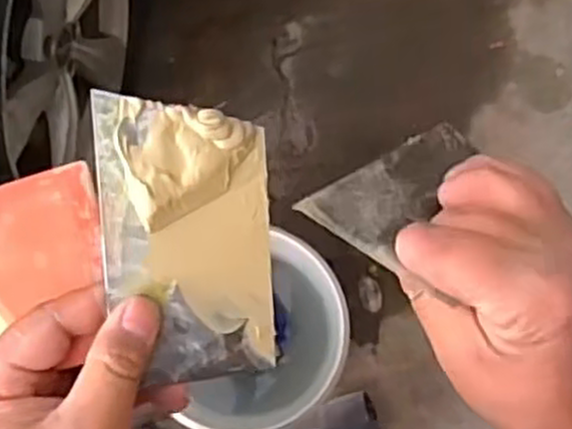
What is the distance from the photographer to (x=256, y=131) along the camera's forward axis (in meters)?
0.36

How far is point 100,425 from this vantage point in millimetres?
317

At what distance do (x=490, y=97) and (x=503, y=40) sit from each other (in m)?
0.12

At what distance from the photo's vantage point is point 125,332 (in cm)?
33.4

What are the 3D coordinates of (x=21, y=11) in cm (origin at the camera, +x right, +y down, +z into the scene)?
(-36.6, -28.0, 108.7)

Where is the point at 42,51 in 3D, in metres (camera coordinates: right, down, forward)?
(-0.356, -0.238, 1.150)

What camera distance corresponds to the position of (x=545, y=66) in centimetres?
155.0

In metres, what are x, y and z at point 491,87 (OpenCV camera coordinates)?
(0.407, -0.251, 1.568)

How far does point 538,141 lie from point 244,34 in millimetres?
648

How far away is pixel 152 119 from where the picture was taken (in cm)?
34.2

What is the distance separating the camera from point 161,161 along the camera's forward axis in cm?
34.2

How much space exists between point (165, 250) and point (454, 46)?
1362 millimetres

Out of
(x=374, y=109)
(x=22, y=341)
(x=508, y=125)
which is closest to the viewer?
(x=22, y=341)

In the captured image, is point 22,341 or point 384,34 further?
point 384,34

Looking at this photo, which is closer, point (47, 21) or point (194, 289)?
point (194, 289)

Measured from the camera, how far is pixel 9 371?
12.68 inches

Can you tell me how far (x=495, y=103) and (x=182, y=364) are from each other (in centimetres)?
132.3

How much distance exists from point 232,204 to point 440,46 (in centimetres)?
135.5

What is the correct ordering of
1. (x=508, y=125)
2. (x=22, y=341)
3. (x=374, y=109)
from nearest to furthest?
(x=22, y=341), (x=508, y=125), (x=374, y=109)

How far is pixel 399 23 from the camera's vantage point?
1.66 meters

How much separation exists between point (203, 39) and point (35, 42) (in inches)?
21.21

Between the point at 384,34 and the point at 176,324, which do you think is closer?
the point at 176,324

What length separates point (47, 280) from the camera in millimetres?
364
